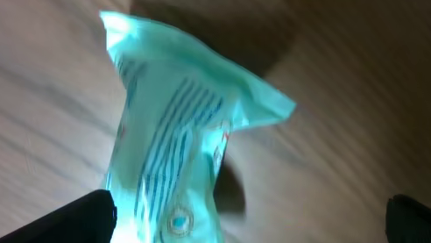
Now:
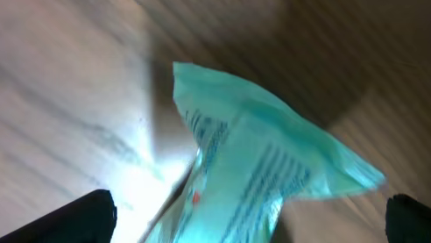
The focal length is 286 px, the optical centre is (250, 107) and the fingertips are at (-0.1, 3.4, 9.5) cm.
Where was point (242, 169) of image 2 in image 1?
[158, 99]
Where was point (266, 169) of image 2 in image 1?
[180, 99]
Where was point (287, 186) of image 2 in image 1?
[198, 114]
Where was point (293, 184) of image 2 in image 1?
[206, 112]
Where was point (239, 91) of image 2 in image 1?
[161, 37]
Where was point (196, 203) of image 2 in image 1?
[122, 137]
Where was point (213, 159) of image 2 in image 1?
[133, 93]
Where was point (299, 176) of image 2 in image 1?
[211, 105]
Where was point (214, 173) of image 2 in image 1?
[133, 105]
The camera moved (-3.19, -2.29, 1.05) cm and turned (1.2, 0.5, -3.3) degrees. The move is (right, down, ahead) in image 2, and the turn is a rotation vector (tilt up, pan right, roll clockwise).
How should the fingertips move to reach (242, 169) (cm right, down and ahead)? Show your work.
Match in image 1: (158, 99)
Lens distortion: small
With the camera's turn undone = (158, 99) rotated by (-1.2, -0.5, 3.3) degrees = (156, 100)
Disparity in x = 156 - 242 = -86 px
Pixels from centre = 156 - 250 = -94 px
Depth = (focal length * move right - pixels from centre * move ahead) / disparity = (286 * (-3.19) - (-94) * 1.05) / (-86) = (-912.34 - (-98.7)) / (-86) = -813.64 / (-86) = 9.5 cm
Right of the camera = (x - centre x) * depth / focal length = (242 - 250) * 9.5 / 286 = -0.3 cm
Down from the camera = (y - centre y) * depth / focal length = (169 - 107) * 9.5 / 286 = 2.1 cm
Offset = (right, down, depth) - fingertips = (-0.3, 2.1, 9.5) - (-0.1, 3.4, 9.5) = (-0.2, -1.3, 0.0) cm
Would closing now pinch that exact spot? maybe
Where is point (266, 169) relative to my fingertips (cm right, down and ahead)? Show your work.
Match in image 1: (180, 99)
Lens distortion: small
With the camera's turn undone = (180, 99) rotated by (-1.2, -0.5, 3.3) degrees = (178, 101)
Disparity in x = 178 - 266 = -88 px
Pixels from centre = 178 - 250 = -72 px
Depth = (focal length * move right - pixels from centre * move ahead) / disparity = (286 * (-3.19) - (-72) * 1.05) / (-88) = (-912.34 - (-75.6)) / (-88) = -836.74 / (-88) = 9.5 cm
Right of the camera = (x - centre x) * depth / focal length = (266 - 250) * 9.5 / 286 = 0.5 cm
Down from the camera = (y - centre y) * depth / focal length = (169 - 107) * 9.5 / 286 = 2.1 cm
Offset = (right, down, depth) - fingertips = (0.5, 2.1, 9.5) - (-0.1, 3.4, 9.5) = (0.6, -1.3, 0.0) cm
Would closing now pinch that exact spot? maybe
